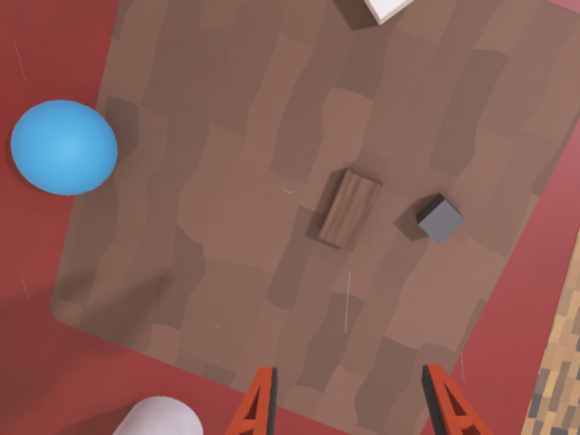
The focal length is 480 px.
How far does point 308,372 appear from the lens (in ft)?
1.38

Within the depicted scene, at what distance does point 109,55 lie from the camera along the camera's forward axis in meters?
0.38

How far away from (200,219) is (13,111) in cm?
17.4

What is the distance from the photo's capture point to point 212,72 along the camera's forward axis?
37.2 centimetres

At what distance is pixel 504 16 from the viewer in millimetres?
329

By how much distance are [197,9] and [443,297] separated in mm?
293

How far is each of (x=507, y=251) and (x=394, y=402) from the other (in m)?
0.16

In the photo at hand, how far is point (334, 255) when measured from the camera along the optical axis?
39.2cm

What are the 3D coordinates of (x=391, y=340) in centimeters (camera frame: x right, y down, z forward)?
(8.6, 10.3, 40.1)

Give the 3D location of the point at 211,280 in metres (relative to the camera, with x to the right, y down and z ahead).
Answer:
(-0.066, 0.053, 0.415)

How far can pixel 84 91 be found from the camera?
0.39 meters

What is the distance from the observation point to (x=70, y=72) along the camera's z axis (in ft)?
1.29

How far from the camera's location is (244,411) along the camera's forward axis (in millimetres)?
133

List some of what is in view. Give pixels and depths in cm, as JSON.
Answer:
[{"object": "ball", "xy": [63, 147], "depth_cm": 33.7}, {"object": "block", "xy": [351, 209], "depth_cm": 36.1}]

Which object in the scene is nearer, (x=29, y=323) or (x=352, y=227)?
(x=352, y=227)

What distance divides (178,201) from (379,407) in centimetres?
24.6
